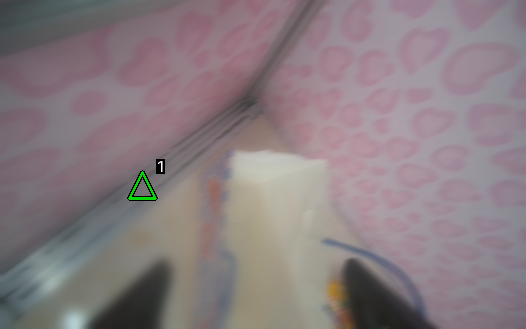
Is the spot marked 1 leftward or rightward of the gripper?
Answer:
left
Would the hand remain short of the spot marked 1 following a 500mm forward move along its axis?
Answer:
no
